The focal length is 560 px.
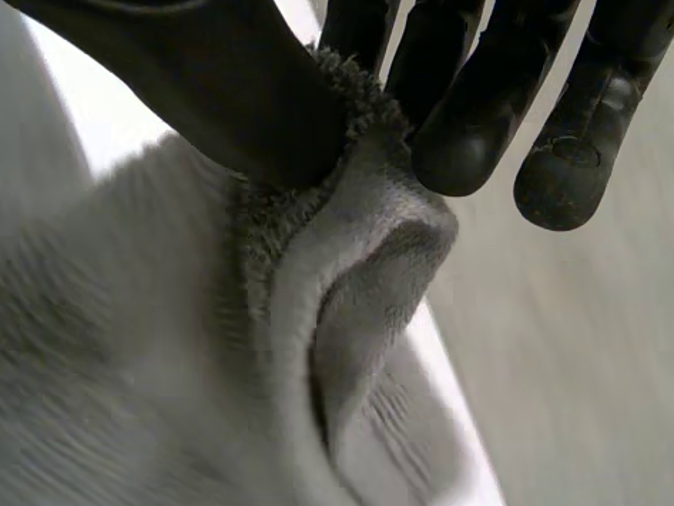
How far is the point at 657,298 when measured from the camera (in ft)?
1.718

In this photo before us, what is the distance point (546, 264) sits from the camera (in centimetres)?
56.9

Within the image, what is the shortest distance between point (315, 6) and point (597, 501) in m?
0.631

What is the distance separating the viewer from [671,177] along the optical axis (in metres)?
0.506

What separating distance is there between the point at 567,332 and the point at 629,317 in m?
0.062

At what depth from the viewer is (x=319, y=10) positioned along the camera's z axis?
0.658 m

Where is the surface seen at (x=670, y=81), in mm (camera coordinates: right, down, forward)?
(313, -161, 496)

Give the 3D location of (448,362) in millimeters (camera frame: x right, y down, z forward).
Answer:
(122, 120, 615)

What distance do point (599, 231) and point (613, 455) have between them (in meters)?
0.230

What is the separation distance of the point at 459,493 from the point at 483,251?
0.242 metres

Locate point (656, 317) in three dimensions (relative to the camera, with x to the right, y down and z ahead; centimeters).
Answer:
(31.1, 6.3, 52.6)

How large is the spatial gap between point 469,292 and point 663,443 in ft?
0.790

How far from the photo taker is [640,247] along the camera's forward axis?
20.71 inches

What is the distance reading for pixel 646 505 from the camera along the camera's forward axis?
549 millimetres

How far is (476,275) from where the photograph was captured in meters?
0.604

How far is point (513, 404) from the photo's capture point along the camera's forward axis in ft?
1.971

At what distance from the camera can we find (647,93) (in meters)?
0.506

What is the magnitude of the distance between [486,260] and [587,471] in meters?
0.242
